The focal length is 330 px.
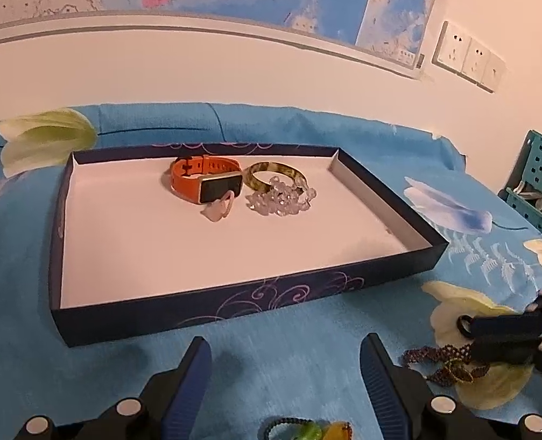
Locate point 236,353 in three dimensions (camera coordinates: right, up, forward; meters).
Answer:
(-0.020, -0.072, 0.170)

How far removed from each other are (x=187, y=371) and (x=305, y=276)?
0.112 metres

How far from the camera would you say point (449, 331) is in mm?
214

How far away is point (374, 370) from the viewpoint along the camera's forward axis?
96mm

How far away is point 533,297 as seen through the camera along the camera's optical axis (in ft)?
0.876

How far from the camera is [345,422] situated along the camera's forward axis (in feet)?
0.472

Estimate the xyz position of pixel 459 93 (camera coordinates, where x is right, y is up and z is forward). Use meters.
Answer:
(0.379, 0.271, 0.565)

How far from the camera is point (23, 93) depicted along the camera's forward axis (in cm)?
27.6

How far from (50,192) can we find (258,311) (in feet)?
0.694

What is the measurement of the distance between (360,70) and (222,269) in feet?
1.272

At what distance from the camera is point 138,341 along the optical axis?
0.161 metres

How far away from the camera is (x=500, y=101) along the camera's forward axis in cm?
63.0

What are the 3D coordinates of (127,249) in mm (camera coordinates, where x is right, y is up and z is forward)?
(-100, -19, 215)

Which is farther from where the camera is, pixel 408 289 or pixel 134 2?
pixel 134 2

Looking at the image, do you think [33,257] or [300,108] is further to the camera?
[300,108]

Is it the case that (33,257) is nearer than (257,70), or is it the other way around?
(33,257)

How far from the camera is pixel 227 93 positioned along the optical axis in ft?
1.301

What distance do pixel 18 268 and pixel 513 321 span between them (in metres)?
0.329

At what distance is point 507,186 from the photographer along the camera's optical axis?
0.889 m

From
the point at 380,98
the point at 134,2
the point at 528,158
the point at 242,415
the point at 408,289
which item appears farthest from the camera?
the point at 528,158

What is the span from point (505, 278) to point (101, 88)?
0.497 metres

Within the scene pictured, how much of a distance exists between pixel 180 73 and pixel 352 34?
0.797 feet

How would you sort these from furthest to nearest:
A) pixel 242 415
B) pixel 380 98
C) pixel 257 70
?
pixel 380 98 → pixel 257 70 → pixel 242 415
